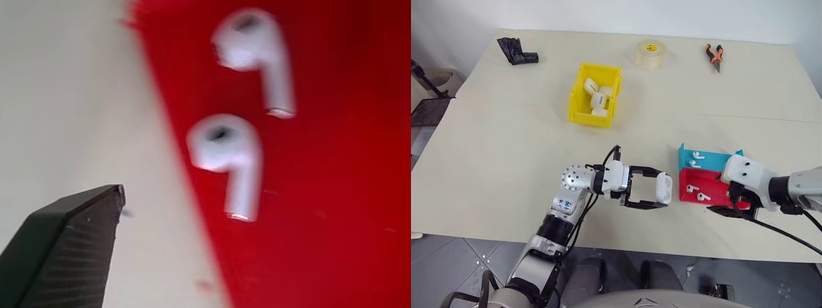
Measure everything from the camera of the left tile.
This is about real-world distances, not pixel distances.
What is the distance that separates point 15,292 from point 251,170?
0.122 meters

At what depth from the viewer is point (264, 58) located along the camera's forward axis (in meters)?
0.174

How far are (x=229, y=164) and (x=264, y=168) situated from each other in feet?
0.063

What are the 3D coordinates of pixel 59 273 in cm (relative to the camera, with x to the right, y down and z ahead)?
(-2.3, 1.9, 7.0)

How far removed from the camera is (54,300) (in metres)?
0.069

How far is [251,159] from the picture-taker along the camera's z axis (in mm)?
174

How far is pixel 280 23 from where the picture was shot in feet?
0.602

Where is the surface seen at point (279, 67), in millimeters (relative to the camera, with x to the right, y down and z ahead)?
(30, -36, 176)

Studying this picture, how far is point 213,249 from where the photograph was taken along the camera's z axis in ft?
0.570

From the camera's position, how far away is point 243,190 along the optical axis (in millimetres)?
171

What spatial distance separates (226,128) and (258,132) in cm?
1.8

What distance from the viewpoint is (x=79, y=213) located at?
0.081 meters

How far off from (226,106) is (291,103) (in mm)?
28

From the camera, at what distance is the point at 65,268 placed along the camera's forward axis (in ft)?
0.238

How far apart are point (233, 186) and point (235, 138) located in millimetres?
21

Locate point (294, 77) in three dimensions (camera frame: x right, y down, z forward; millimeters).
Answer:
(39, -33, 184)

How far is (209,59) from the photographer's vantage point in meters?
0.184
